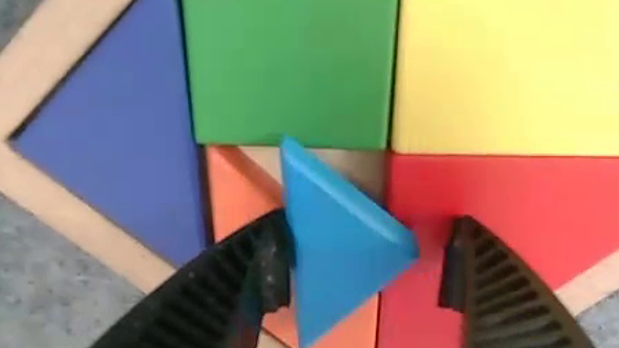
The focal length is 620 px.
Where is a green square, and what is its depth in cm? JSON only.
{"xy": [290, 32], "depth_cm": 10.6}
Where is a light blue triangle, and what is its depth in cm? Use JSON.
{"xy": [354, 247], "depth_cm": 11.9}
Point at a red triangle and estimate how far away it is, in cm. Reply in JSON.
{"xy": [563, 211], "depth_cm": 12.4}
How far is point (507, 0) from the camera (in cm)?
10.4
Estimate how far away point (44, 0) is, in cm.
10.4
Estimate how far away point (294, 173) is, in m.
0.114
